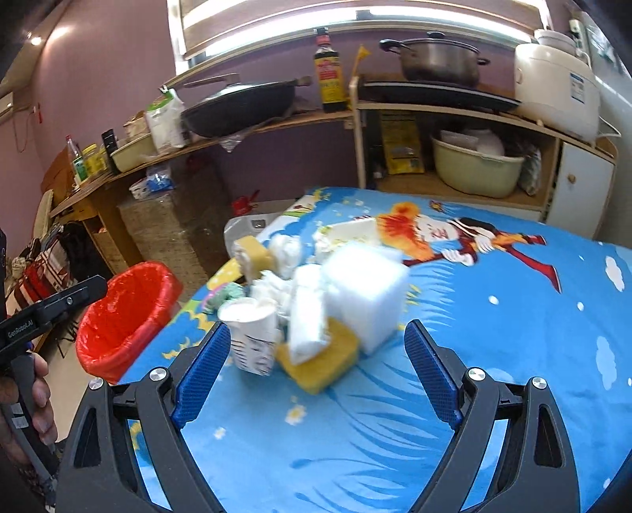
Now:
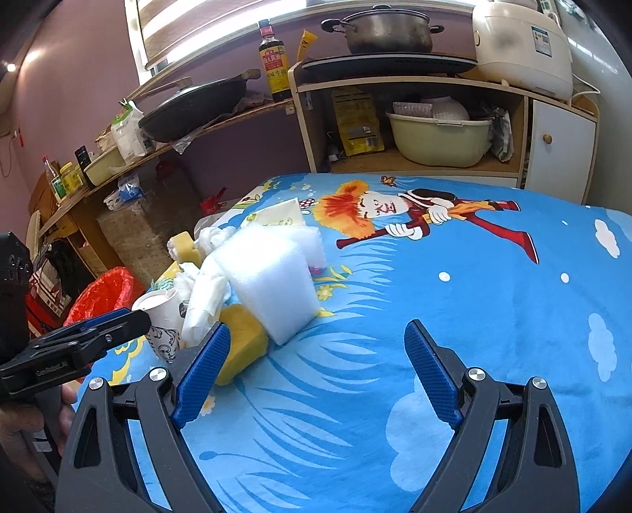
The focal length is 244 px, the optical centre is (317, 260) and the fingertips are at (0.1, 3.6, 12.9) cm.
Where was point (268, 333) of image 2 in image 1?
[360, 345]
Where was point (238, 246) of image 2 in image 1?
[346, 263]
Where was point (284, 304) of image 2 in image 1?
[385, 319]
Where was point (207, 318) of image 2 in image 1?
[321, 332]
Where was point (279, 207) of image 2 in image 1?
[355, 224]
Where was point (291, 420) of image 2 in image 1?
[385, 422]
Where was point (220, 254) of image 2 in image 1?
[329, 270]
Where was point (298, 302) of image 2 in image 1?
[391, 318]
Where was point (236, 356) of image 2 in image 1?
[335, 368]
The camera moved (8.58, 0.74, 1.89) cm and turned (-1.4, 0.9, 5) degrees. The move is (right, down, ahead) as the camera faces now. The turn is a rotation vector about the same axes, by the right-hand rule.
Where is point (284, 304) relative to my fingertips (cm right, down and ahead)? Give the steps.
Same point in image 1: (385, 319)
Lens distortion: small
Without the rotation = (385, 319) rotated by (1.4, -0.9, -5) degrees = (385, 307)
Parallax in x = 385 − 284 = 101 px
Pixels from centre = 385 − 317 = 68 px
Depth = (focal length × move right − pixels from centre × move ahead) / parallax = (244 × 8.58 − 68 × 1.89) / 101 = (2093.52 − 128.52) / 101 = 1965 / 101 = 19.5 cm
Right of the camera = (x − centre x) × depth / focal length = (284 − 317) × 19.5 / 244 = -2.6 cm
Down from the camera = (y − centre y) × depth / focal length = (304 − 260) × 19.5 / 244 = 3.5 cm
Offset = (right, down, depth) − fingertips = (-2.6, 3.5, 19.5) − (0.1, 3.6, 12.9) = (-2.7, -0.1, 6.6) cm
Between the fingers? no
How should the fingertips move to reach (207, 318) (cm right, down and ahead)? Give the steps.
Same point in image 1: (321, 332)
Lens distortion: too large to triangulate
Depth ≈ 16.2 cm
Right of the camera ≈ -8.1 cm
Down from the camera ≈ 4.2 cm
Offset = (right, down, depth) − fingertips = (-8.1, 4.2, 16.2) − (0.1, 3.6, 12.9) = (-8.2, 0.6, 3.3) cm
Between the fingers? no
